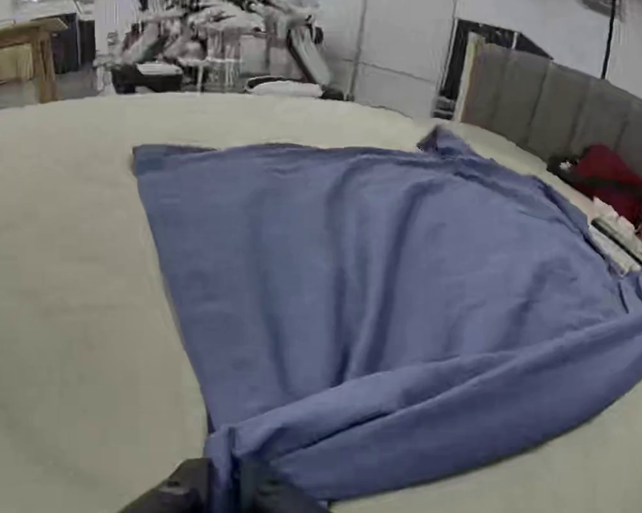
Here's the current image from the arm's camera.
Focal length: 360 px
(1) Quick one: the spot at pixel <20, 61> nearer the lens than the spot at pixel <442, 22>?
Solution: no
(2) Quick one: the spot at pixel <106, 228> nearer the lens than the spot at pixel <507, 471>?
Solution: no
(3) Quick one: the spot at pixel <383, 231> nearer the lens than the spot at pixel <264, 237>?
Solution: no
